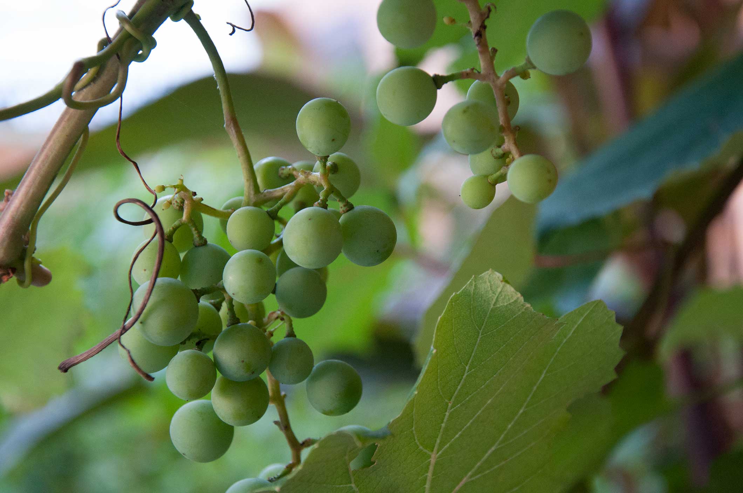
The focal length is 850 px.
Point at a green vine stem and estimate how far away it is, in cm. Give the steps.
Pixel: (228, 110)
Opposite edges: (192, 10), (253, 203)
Apparent size = sqrt((253 - 192)^2 + (203 - 10)^2) = 202 px
Physical size ≈ 4.5 cm
Distance = focal length * physical size / apparent size = 850 * 4.5 / 202 = 18.9 cm
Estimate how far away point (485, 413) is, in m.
0.202
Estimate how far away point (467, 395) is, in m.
0.198
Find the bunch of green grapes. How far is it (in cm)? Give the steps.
Pixel: (236, 289)
Opposite edges: (176, 446), (342, 108)
Apparent size = sqrt((342 - 176)^2 + (446 - 108)^2) = 377 px
Physical size ≈ 8.6 cm
Distance = focal length * physical size / apparent size = 850 * 8.6 / 377 = 19.4 cm
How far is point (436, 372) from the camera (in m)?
0.193
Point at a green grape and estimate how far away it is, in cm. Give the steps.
Pixel: (166, 312)
Opposite edges: (164, 345), (169, 278)
Apparent size = sqrt((169 - 164)^2 + (345 - 278)^2) = 67 px
Physical size ≈ 1.4 cm
Distance = focal length * physical size / apparent size = 850 * 1.4 / 67 = 17.8 cm
